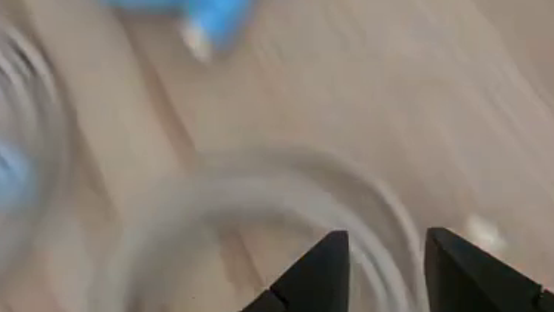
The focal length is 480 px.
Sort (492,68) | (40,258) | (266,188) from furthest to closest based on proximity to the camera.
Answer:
(40,258)
(266,188)
(492,68)

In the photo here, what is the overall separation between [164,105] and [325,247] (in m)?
0.166

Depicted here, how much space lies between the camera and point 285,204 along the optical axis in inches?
8.35

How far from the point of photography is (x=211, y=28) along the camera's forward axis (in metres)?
0.224

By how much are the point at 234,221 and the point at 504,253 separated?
4.58 inches

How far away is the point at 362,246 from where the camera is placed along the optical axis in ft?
0.651

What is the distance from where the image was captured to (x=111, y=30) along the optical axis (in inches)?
10.06

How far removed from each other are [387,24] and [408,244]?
9.7 centimetres

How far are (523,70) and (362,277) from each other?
10.9cm

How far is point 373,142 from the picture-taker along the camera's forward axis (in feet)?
0.667

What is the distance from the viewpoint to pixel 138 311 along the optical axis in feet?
0.748

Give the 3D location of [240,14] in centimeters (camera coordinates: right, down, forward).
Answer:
(-1.7, -6.7, 23.1)

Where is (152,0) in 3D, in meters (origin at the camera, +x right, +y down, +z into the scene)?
(-0.056, -0.071, 0.229)

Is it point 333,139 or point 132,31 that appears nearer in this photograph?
point 333,139

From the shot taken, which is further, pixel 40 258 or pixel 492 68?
pixel 40 258

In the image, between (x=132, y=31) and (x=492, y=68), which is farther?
(x=132, y=31)

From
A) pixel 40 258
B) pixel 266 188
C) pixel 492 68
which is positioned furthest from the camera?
pixel 40 258

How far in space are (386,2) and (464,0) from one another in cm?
3.4

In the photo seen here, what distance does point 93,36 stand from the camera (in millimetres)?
258

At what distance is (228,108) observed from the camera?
22.8 cm

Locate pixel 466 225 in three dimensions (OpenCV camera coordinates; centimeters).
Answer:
(7.7, 2.8, 18.6)

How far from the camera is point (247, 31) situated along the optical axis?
230 millimetres

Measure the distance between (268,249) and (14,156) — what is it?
0.388 ft
